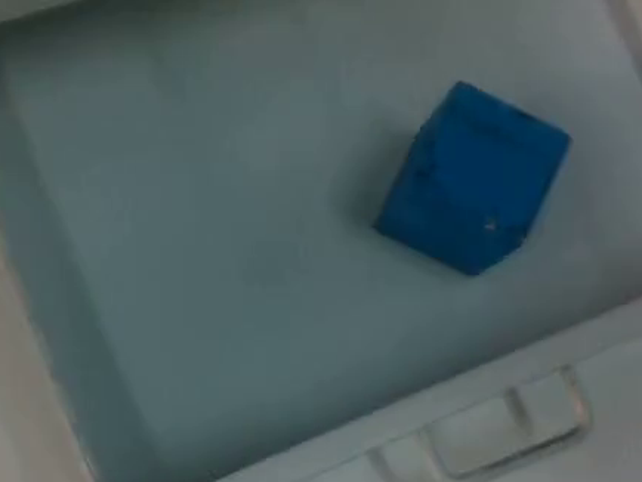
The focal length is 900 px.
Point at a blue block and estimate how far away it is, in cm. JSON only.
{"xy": [471, 188], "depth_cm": 34.6}
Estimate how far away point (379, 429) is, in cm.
30.3
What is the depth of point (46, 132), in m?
0.395
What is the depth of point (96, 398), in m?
0.373
